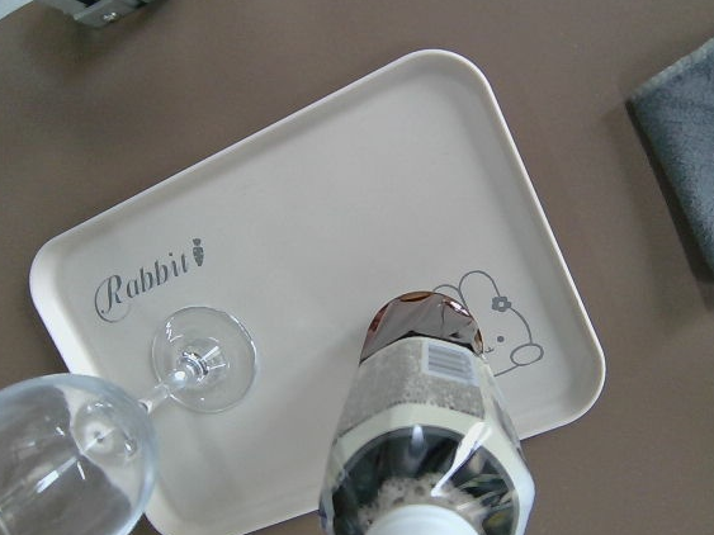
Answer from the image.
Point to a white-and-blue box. I can't see the white-and-blue box here.
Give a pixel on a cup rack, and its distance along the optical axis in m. There isn't a cup rack in this view.
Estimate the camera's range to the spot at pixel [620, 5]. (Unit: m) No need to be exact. 0.30 meters
